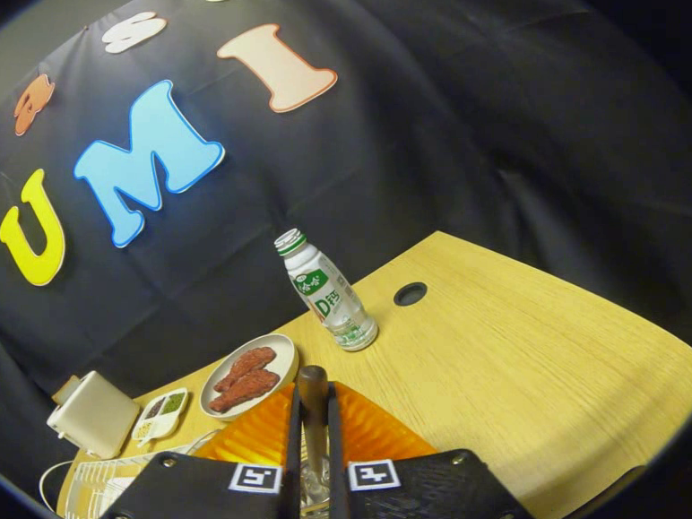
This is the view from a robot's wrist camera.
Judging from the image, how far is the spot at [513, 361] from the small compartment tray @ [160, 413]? It's about 59.8 centimetres.
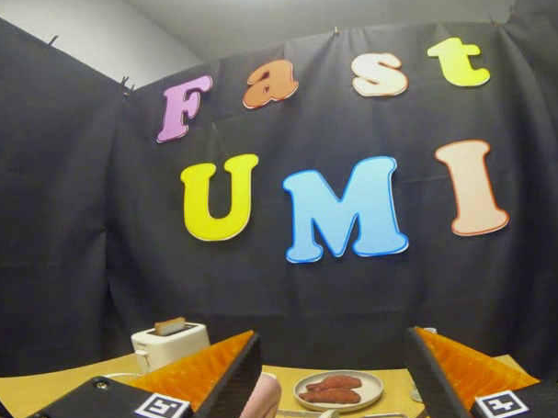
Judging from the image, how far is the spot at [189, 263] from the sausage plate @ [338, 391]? It's about 66.8 centimetres.
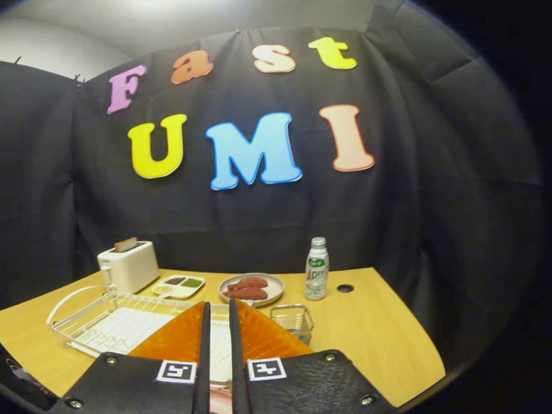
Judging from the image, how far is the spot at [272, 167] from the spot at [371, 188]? It's about 40.0 centimetres.
